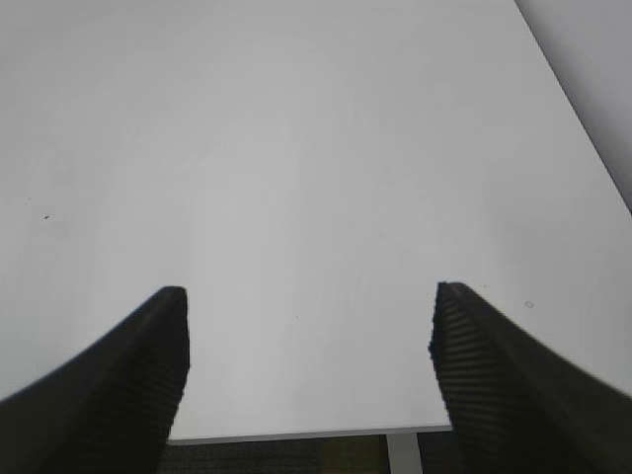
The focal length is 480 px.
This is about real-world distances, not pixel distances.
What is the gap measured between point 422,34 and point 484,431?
0.57 metres

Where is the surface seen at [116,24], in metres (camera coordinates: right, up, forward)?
(-0.241, 0.231, 0.581)

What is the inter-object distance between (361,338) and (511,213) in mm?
183

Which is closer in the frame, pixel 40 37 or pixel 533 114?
pixel 533 114

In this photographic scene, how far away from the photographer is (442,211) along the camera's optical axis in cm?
43.5

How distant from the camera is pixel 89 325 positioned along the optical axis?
1.197 feet

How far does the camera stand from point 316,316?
37.3 centimetres

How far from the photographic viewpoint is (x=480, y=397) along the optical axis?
94 millimetres

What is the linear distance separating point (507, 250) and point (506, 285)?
34mm

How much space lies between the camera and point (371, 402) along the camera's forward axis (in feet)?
1.11

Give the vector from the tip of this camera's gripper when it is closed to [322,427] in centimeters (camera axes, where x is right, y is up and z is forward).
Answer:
(0.4, -11.5, 20.8)

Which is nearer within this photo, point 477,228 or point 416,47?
point 477,228

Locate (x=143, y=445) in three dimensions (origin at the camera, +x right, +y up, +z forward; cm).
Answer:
(-3.3, -4.3, 9.2)

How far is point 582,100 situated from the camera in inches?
21.38

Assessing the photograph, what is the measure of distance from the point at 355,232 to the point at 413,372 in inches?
4.94

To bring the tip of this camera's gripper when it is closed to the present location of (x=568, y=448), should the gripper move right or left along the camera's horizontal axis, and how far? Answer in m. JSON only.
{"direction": "right", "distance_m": 0.033}

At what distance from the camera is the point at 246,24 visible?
0.59 meters

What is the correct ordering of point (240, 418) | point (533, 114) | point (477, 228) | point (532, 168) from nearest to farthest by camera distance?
point (240, 418)
point (477, 228)
point (532, 168)
point (533, 114)

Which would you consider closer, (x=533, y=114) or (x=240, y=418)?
(x=240, y=418)

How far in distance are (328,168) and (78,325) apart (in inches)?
9.73

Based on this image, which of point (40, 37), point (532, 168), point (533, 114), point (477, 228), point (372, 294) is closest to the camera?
point (372, 294)

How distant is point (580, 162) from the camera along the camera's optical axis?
473mm

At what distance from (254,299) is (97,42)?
1.244ft

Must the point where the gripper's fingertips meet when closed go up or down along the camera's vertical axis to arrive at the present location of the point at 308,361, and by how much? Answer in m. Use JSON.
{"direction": "down", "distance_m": 0.079}

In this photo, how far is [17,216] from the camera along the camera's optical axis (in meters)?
0.42

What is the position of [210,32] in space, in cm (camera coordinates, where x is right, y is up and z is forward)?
(-12.8, 22.1, 57.8)

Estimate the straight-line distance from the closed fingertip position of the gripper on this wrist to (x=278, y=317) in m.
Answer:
0.26
